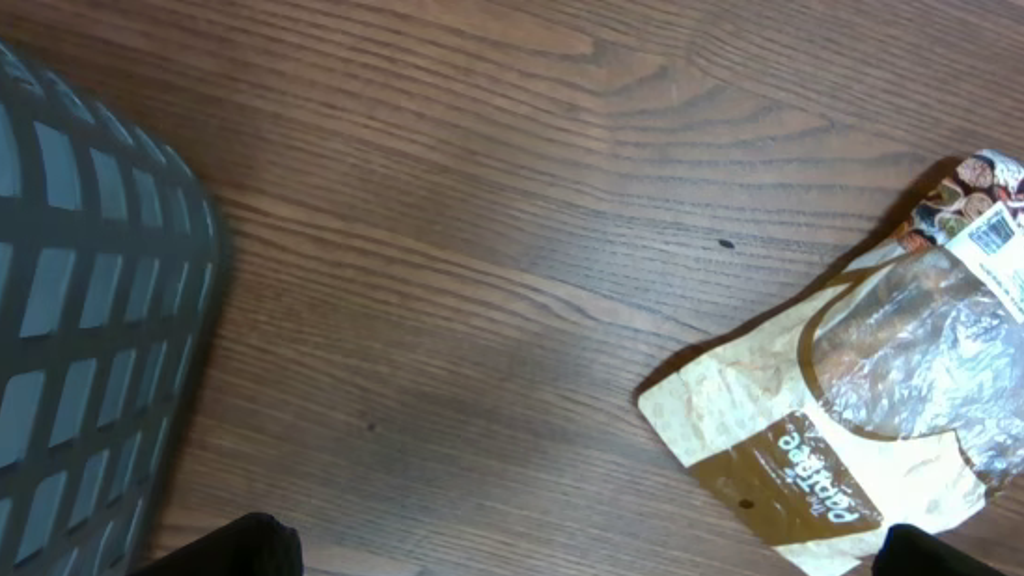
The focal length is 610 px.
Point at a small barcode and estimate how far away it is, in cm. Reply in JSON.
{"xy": [993, 233], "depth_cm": 28.8}
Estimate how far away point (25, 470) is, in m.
0.167
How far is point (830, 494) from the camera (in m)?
0.282
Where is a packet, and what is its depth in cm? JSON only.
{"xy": [855, 420], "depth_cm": 27.9}
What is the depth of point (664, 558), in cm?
32.6
